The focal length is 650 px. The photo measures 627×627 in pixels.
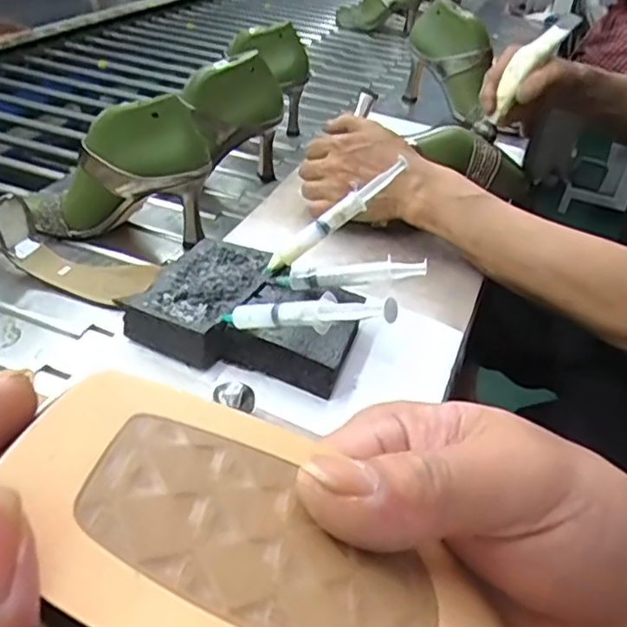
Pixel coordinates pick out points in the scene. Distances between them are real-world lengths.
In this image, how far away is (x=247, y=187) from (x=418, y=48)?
0.42m

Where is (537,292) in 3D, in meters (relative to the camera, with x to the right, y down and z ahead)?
(0.202, -0.019, 0.583)

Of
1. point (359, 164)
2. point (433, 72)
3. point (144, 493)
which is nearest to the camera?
point (144, 493)

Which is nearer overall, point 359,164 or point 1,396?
point 1,396

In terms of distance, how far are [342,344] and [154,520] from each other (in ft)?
1.17

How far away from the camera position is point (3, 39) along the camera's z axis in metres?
1.26

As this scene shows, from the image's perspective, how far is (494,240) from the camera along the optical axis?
0.58 meters

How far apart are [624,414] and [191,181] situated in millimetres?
542

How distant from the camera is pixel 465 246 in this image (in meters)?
0.61

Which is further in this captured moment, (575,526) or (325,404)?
(325,404)

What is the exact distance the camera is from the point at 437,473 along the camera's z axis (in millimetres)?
154

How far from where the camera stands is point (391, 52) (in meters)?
1.67

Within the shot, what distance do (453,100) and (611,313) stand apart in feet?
1.89

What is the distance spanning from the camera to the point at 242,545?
5.07 inches

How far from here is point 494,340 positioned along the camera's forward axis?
1061mm

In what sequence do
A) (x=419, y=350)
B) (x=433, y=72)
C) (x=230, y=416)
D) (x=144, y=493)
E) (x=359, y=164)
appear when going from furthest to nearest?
(x=433, y=72), (x=359, y=164), (x=419, y=350), (x=230, y=416), (x=144, y=493)

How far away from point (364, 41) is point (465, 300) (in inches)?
52.23

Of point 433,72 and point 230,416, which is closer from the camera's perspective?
point 230,416

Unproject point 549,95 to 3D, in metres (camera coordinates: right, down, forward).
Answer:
(0.267, -0.247, 0.734)

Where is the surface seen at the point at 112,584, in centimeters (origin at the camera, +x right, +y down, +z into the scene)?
(-3.3, 4.5, 10.6)

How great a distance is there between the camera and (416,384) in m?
0.57

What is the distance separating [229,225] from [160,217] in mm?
96

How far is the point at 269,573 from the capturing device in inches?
4.98
